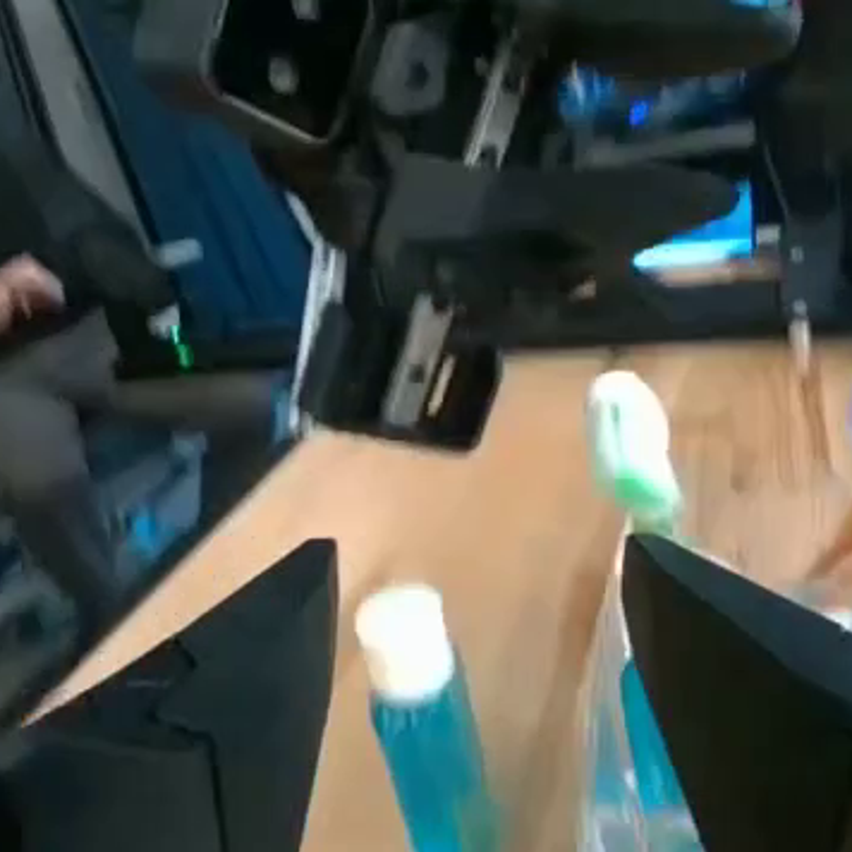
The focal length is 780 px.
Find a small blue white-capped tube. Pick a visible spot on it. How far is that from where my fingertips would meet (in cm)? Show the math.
Where the fingertips would meet: at (494, 562), depth ≈ 10.9 cm
Small blue white-capped tube: at (422, 709), depth ≈ 19.5 cm
Forward = object depth − fingertip depth = 19.5 − 10.9 = 8.6 cm
Right of the fingertips ≈ -1.0 cm
Down from the fingertips ≈ 5.2 cm
Straight-line distance = √(forward² + right² + down²) = √(8.6² + (-1.0)² + 5.2²) = 10.1 cm
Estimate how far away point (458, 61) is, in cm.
20.0
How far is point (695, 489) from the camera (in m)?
0.371
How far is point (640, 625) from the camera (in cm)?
9.8
